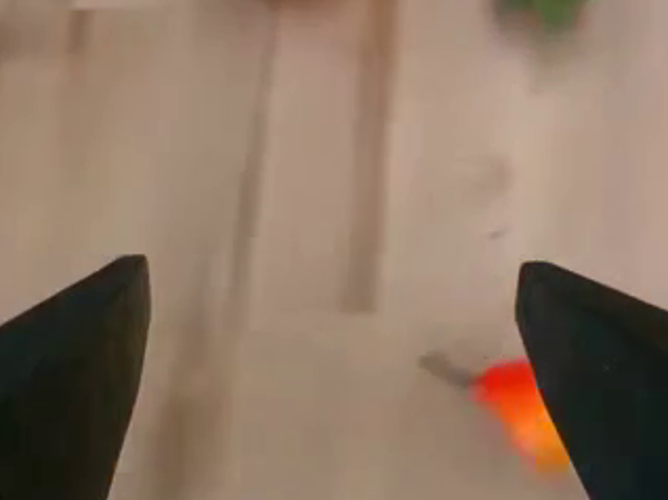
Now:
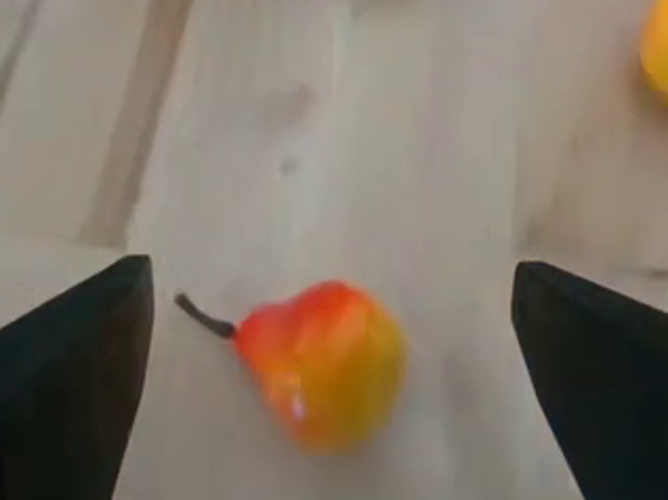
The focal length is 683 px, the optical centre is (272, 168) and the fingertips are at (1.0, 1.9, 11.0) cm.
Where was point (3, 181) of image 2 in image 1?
[271, 264]
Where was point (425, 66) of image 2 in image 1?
[601, 136]
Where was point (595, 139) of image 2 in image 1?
out of view
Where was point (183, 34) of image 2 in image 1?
[388, 121]
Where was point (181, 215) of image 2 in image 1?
[416, 281]
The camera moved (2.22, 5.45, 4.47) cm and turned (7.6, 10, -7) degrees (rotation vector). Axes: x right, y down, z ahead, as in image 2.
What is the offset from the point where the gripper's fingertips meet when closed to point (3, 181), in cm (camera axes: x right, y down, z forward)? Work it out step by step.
Same point in image 1: (271, 264)
Lens distortion: small
Corrected for the turn = (271, 264) rotated by (-7.6, -10, 7) degrees = (131, 353)
Disparity in y = 353 - 181 = 172 px
Pixels from centre = 353 - 168 = 185 px
Depth = (focal length * move down - pixels from centre * move ahead) / disparity = (683 * 5.45 - 185 * 4.47) / 172 = (3722.35 - 826.95) / 172 = 2895.4 / 172 = 16.8 cm
Right of the camera = (x - centre x) * depth / focal length = (3 - 272) * 16.8 / 683 = -6.6 cm
Down from the camera = (y - centre y) * depth / focal length = (181 - 168) * 16.8 / 683 = 0.3 cm
Offset = (right, down, depth) - fingertips = (-6.6, 0.3, 16.8) - (1.0, 1.9, 11.0) = (-7.6, -1.6, 5.8) cm
Between the fingers? no
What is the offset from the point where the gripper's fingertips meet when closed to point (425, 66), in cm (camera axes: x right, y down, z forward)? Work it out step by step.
Same point in image 1: (601, 136)
Lens distortion: small
Corrected for the turn = (601, 136) rotated by (-7.6, -10, 7) degrees = (462, 257)
Disparity in y = 257 - 66 = 191 px
Pixels from centre = 257 - 168 = 89 px
Depth = (focal length * move down - pixels from centre * move ahead) / disparity = (683 * 5.45 - 89 * 4.47) / 191 = (3722.35 - 397.83) / 191 = 3324.52 / 191 = 17.4 cm
Right of the camera = (x - centre x) * depth / focal length = (425 - 272) * 17.4 / 683 = 3.9 cm
Down from the camera = (y - centre y) * depth / focal length = (66 - 168) * 17.4 / 683 = -2.6 cm
Offset = (right, down, depth) - fingertips = (3.9, -2.6, 17.4) - (1.0, 1.9, 11.0) = (2.9, -4.5, 6.4) cm
Between the fingers? no
